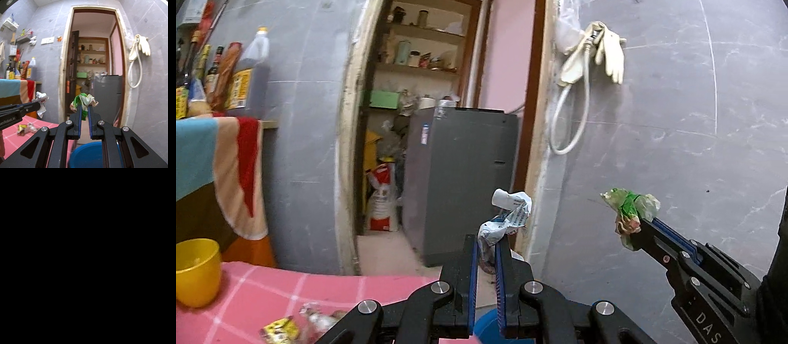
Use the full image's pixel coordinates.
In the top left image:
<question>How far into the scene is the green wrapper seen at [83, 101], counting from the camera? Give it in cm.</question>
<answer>12.3 cm</answer>
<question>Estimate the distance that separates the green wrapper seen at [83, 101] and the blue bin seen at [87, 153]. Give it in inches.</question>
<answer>16.0 in</answer>
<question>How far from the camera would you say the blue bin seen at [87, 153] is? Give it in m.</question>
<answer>0.313 m</answer>
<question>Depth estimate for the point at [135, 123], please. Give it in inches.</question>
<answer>25.9 in</answer>
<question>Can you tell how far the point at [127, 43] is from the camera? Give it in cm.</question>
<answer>67.1 cm</answer>
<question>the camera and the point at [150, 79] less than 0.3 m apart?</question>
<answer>No</answer>
